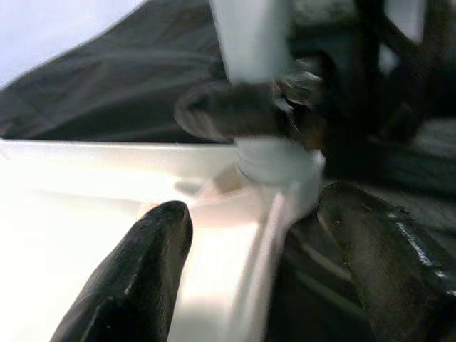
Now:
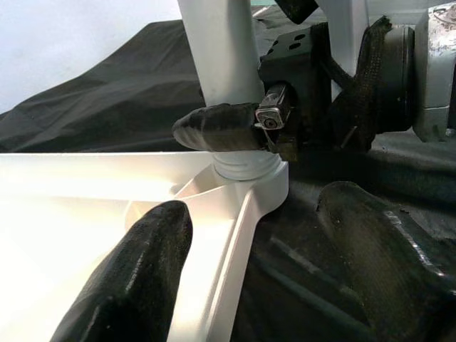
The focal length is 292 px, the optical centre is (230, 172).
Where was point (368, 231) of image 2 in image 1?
on the gripper
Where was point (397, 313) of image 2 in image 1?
on the gripper
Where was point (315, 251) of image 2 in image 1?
hidden
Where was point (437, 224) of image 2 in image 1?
out of view
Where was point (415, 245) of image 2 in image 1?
on the gripper
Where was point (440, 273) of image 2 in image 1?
on the gripper
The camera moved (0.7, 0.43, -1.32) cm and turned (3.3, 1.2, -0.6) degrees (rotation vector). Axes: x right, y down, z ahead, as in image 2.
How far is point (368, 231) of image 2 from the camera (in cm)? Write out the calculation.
In image 1: it moves with the camera, so can't triangulate
Estimated depth ≈ 7.4 cm
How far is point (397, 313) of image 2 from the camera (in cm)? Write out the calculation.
In image 1: it moves with the camera, so can't triangulate
Estimated depth ≈ 6.3 cm
